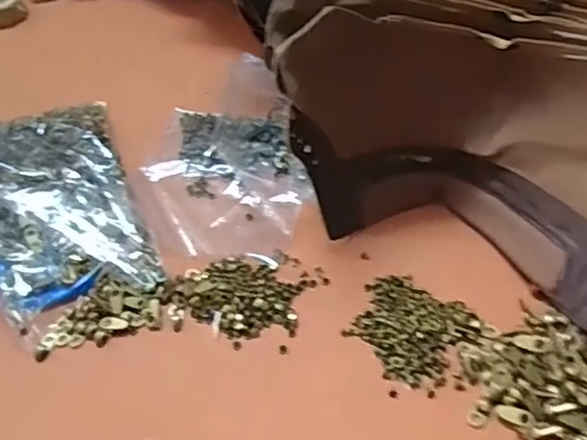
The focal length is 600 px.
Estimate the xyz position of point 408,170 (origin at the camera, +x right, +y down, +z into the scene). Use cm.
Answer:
(8.0, -3.5, 42.1)

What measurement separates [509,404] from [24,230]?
1.146ft

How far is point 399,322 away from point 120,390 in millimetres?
336

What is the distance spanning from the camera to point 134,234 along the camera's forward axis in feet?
1.42

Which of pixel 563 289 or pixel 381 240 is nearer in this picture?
pixel 563 289

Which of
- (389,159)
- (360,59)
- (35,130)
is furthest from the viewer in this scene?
(35,130)

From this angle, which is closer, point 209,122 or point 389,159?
point 389,159

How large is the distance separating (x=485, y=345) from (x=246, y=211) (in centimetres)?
18.7

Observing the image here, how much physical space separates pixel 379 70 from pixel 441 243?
12.7 cm

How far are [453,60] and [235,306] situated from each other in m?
0.21

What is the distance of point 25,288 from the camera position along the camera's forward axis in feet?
1.35

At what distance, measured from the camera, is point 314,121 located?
1.234 feet

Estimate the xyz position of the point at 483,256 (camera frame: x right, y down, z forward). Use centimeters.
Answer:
(12.5, 2.2, 40.9)

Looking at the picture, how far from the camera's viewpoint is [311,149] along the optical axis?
0.38 metres

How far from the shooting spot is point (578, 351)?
0.36 meters

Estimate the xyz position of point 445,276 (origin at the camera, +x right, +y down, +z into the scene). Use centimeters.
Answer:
(9.8, 3.5, 40.2)

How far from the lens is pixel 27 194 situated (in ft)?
1.43

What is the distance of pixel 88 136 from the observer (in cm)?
49.2

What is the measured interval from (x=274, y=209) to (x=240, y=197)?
0.106ft

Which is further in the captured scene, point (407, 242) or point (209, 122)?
point (209, 122)

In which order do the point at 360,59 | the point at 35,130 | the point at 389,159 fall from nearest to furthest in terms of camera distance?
the point at 360,59 < the point at 389,159 < the point at 35,130

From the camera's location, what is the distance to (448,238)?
16.59 inches

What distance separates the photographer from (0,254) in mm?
426
